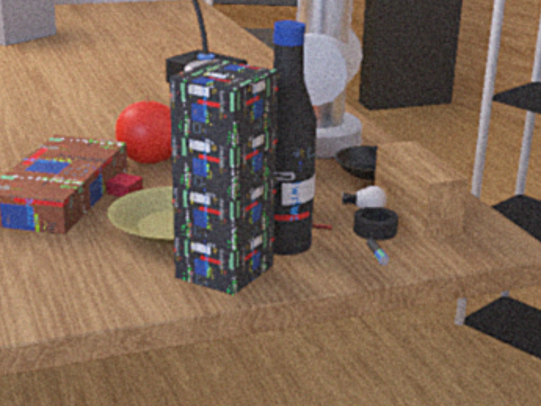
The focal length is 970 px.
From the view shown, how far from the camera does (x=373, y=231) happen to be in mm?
1038

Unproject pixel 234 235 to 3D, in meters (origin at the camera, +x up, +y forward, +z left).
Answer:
(-0.030, 0.896, 0.033)

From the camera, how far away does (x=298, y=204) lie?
0.98m

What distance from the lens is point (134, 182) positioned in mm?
1136

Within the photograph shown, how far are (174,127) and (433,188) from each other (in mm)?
298

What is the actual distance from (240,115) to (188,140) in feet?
0.19

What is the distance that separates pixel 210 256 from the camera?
919 mm

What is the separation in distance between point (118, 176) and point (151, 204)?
0.08 m

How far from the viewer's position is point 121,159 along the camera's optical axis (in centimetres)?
118.6

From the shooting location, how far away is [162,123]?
1198mm

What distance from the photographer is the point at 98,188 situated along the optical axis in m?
1.12

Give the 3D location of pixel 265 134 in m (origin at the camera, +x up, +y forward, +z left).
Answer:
(0.064, 0.907, 0.004)

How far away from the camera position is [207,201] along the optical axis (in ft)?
2.95

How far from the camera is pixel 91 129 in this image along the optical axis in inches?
53.32

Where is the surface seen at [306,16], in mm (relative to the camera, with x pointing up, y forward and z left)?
(231, 1226, -45)
